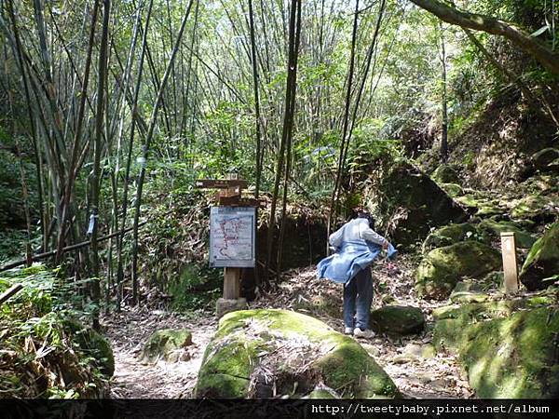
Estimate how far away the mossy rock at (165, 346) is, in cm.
347.1
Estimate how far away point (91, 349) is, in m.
2.54
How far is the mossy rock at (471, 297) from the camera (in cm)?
397.1
